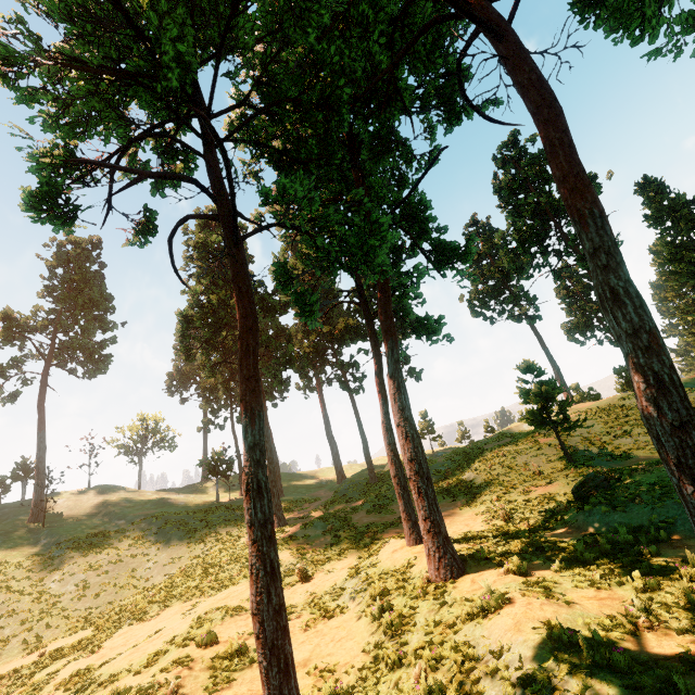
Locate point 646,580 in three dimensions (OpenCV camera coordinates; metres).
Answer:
(6.71, 5.22, 7.79)

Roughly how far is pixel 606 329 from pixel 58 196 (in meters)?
57.5

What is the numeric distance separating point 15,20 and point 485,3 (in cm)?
1110

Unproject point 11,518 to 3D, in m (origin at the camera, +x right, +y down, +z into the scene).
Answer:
(-35.51, 18.07, 36.72)

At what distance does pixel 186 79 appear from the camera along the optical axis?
7625 mm

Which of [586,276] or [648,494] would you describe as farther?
[586,276]

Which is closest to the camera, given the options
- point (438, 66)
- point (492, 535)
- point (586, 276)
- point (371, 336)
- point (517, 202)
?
point (438, 66)

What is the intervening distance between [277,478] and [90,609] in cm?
1981

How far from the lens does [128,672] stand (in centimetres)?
1110

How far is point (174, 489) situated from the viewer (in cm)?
5397

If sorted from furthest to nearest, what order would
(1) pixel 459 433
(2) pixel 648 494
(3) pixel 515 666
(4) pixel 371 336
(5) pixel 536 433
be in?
(1) pixel 459 433 > (5) pixel 536 433 > (4) pixel 371 336 > (2) pixel 648 494 > (3) pixel 515 666

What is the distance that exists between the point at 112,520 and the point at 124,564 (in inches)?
356

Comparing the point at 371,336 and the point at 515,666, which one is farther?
the point at 371,336

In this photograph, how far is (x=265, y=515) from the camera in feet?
21.8

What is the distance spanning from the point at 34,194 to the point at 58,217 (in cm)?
63

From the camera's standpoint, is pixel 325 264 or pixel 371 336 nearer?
pixel 325 264

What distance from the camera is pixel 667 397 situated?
6.05 metres

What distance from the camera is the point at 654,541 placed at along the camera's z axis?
9.97 metres

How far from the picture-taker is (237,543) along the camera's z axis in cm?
2530

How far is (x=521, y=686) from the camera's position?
5484 mm

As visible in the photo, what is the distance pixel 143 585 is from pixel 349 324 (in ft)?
84.6

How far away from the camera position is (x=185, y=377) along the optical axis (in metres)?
59.2

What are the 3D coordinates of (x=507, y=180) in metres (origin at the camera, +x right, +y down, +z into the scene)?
(16.61, -17.28, 36.03)
